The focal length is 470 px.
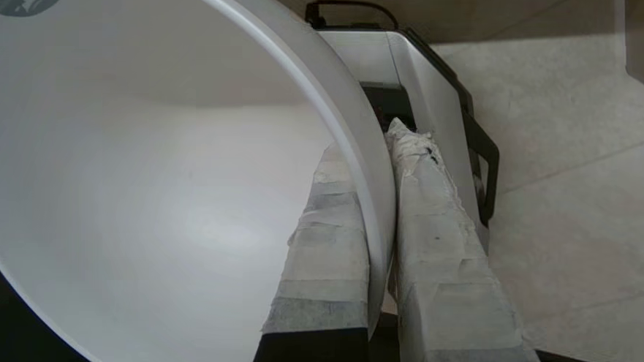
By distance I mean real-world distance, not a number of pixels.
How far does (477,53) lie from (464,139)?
0.842 ft

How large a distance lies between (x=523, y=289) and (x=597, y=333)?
8.20 inches

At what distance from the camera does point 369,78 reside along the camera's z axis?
32.84 inches

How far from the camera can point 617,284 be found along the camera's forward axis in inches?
41.89

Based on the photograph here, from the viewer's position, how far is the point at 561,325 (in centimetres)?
116.4

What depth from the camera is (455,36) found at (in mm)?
987

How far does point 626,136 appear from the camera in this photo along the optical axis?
0.931 metres

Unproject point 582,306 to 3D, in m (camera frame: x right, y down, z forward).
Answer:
(0.635, 0.305, 1.121)

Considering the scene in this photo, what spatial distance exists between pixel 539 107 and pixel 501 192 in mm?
209

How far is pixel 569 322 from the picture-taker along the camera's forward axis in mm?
1153

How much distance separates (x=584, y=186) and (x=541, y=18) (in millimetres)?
371

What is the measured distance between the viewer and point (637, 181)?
955 millimetres

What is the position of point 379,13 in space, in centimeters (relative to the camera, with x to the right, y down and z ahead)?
(12.9, -37.1, 102.9)

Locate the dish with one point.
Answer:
(147, 197)

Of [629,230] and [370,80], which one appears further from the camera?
[629,230]

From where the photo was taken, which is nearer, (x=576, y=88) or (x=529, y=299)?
(x=576, y=88)

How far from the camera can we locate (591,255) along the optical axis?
1.056m
